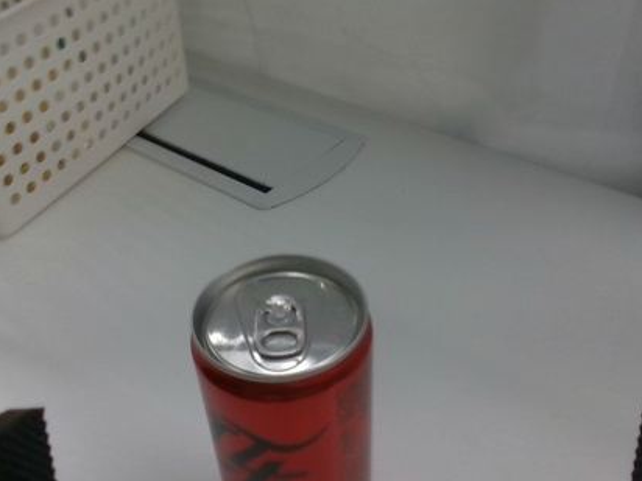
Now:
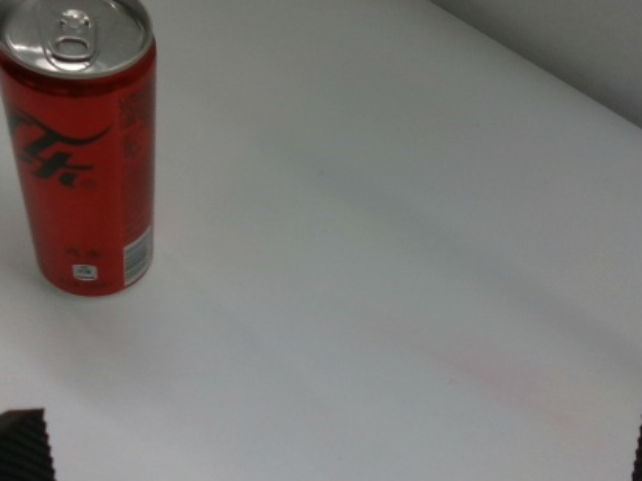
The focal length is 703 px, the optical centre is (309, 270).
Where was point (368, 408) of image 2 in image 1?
out of view
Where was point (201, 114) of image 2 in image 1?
[402, 356]
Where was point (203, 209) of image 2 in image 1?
[421, 474]
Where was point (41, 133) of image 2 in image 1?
[249, 442]
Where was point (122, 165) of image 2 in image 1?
[340, 464]
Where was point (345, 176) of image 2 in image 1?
[585, 413]
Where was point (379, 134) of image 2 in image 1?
[614, 355]
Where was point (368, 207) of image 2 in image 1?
[625, 452]
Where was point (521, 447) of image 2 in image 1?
out of view
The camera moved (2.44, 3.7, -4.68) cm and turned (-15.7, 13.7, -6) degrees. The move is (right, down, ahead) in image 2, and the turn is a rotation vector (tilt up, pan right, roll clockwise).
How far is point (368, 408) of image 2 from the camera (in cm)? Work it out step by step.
In image 1: out of view, so can't triangulate
Depth ≈ 35.0 cm
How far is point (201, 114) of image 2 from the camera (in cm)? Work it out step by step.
In image 1: (402, 356)
Lens distortion: small
Corrected for the turn = (402, 356) rotated by (15.7, -13.7, 6) degrees = (233, 162)
Parallax in y = 162 - 114 = 48 px
Pixels from centre = 162 - 270 = -108 px
Depth = (focal length * move down - pixels from centre * move ahead) / parallax = (703 * 3.7 - (-108) * (-4.68)) / 48 = (2601.1 - 505.44) / 48 = 2095.66 / 48 = 43.7 cm
